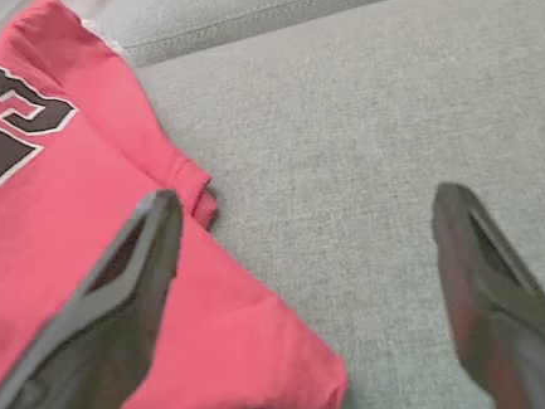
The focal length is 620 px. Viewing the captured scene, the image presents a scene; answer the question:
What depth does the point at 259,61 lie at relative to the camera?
342 mm

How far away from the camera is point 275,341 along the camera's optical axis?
15.8 centimetres

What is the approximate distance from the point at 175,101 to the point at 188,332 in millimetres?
183

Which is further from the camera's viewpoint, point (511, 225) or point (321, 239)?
point (321, 239)

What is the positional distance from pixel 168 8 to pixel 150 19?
0.064 ft

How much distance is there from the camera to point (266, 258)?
0.208 meters

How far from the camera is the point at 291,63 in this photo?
0.322 m

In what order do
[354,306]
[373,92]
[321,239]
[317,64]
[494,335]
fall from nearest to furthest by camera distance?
[494,335] → [354,306] → [321,239] → [373,92] → [317,64]

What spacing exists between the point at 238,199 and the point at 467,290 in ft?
0.508

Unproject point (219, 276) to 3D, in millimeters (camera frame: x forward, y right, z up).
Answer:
(185, -15, -21)

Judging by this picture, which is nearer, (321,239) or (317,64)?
(321,239)

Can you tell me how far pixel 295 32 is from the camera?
37.9 centimetres

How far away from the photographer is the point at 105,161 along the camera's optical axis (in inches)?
10.21

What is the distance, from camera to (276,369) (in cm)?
15.1

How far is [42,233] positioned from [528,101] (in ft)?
0.616

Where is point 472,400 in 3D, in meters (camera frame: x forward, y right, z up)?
(0.149, 0.048, -0.047)

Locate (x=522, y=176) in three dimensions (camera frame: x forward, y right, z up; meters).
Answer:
(0.197, 0.081, 0.009)

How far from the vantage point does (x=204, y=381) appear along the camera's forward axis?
0.528 ft

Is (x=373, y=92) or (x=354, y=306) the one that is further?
(x=373, y=92)

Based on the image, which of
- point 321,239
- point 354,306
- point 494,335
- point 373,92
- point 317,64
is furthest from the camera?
point 317,64

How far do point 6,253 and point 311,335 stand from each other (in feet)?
0.407

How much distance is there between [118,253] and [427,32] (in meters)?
0.247

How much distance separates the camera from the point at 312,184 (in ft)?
0.755
